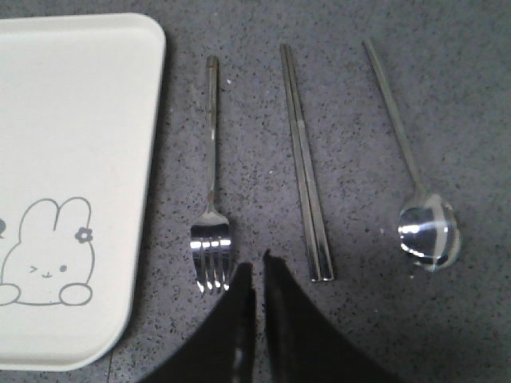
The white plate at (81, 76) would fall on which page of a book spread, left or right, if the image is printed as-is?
left
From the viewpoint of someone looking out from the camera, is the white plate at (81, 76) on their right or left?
left
